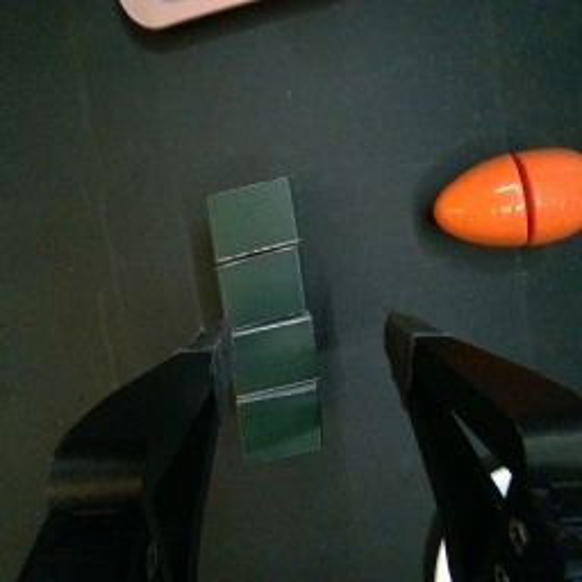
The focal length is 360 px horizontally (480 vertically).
Guess how far the point at (114, 96) is from the lens.
a) 3.3 in
b) 7.1 in

b)

Work out how far the point at (378, 417) is from the camera's viewpoint.
a) 14.2 in
b) 3.9 in
c) 27.0 in
d) 7.5 in

d)

Judging from the image, how far is the point at (378, 417) from the point at (114, 96)?
a) 14.0 in
b) 52.6 in
c) 27.2 in
d) 7.3 in

d)

Next, the distance between the point at (28, 105) and the point at (346, 492).
a) 3.2 in
b) 8.6 in
c) 5.3 in
d) 14.2 in

b)

